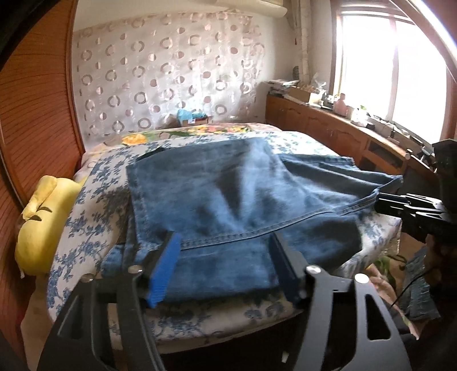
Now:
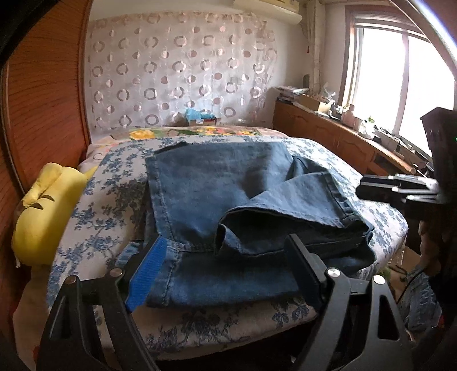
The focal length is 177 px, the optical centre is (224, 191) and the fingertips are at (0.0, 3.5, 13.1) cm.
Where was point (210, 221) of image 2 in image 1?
[185, 222]
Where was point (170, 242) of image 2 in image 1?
[144, 244]
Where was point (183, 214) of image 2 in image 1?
[161, 216]
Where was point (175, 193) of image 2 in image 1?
[154, 197]
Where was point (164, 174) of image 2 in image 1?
[143, 180]
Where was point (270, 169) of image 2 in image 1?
[247, 165]
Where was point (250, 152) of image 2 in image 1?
[226, 150]
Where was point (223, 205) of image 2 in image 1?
[199, 205]
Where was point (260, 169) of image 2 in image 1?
[236, 166]
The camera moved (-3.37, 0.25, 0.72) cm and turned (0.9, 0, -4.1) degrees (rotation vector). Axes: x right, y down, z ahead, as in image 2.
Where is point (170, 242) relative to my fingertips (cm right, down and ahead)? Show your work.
Match in image 1: (144, 244)
Lens distortion: too large to triangulate
Depth: about 16.7 cm
Right of the camera: about -5.4 cm
Down from the camera: about 5.2 cm
Offset = (right, down, depth) - fingertips = (-5.4, 5.2, 16.7) - (0.0, 3.5, 13.1) = (-5.4, 1.7, 3.6) cm
Between the fingers? no
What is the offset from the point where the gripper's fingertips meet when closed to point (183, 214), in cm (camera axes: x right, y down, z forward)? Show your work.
Match in image 1: (161, 216)
Lens distortion: too large to triangulate
Depth: about 19.9 cm
Right of the camera = (x - centre x) * depth / focal length = (183 - 224) * 19.9 / 177 = -4.6 cm
Down from the camera = (y - centre y) * depth / focal length = (214 - 191) * 19.9 / 177 = 2.6 cm
Offset = (right, down, depth) - fingertips = (-4.6, 2.6, 19.9) - (0.0, 3.5, 13.1) = (-4.6, -0.9, 6.8) cm
Between the fingers? no
